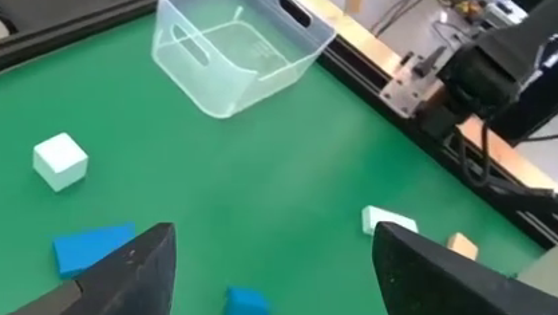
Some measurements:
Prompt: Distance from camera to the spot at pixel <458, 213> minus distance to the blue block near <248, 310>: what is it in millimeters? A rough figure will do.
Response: 222 millimeters.

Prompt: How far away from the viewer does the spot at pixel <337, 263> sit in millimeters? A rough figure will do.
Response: 430 millimeters.

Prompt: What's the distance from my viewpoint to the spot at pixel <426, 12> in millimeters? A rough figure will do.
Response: 3226 millimeters.

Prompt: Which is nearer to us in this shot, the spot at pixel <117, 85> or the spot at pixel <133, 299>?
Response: The spot at pixel <133, 299>.

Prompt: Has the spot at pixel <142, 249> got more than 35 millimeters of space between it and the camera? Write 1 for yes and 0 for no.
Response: 1

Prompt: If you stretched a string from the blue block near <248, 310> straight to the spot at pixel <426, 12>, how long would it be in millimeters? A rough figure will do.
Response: 3282 millimeters.

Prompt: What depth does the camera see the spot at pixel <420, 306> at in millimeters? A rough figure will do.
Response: 86 millimeters.

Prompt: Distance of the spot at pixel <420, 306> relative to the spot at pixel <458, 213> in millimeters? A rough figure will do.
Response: 517 millimeters.

